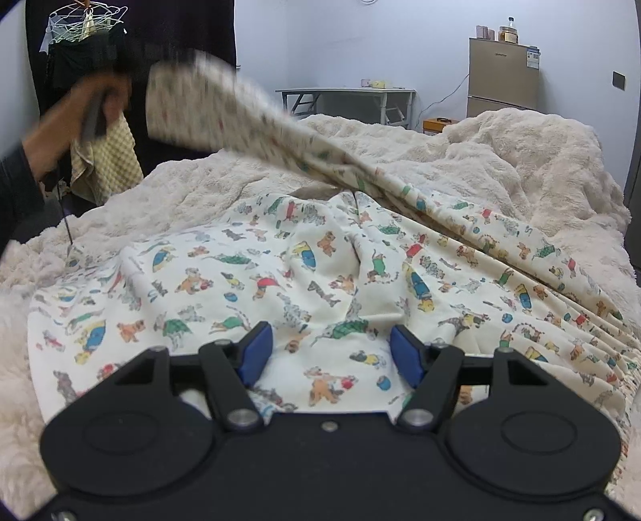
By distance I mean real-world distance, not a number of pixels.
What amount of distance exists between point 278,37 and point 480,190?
8.700 ft

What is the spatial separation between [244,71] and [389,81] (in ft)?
3.920

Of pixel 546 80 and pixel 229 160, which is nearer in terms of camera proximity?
pixel 229 160

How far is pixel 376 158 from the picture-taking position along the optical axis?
827mm

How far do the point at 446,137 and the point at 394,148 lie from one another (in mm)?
208

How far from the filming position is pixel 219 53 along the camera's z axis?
173.2 centimetres

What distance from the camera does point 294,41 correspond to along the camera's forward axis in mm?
2148

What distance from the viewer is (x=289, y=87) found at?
7.904 ft

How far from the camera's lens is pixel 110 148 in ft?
3.484

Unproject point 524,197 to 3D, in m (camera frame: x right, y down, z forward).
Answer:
(0.372, -0.124, 0.470)

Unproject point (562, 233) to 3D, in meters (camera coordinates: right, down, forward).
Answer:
(0.379, -0.047, 0.374)

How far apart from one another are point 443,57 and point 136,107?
78.83 inches

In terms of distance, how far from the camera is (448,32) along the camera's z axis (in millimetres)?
1378

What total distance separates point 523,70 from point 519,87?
0.318 ft

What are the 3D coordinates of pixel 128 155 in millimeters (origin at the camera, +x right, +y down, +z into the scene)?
(-1003, -528, 1151)

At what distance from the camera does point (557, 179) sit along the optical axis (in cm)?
43.2

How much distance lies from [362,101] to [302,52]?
92.4 cm

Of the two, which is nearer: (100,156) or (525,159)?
(525,159)

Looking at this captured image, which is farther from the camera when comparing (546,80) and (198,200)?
(546,80)

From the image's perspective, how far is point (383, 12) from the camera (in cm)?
156.0

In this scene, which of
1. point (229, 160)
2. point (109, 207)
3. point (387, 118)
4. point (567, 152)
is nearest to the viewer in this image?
point (567, 152)

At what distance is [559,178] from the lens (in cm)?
42.8

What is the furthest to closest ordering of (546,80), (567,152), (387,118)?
(387,118)
(546,80)
(567,152)
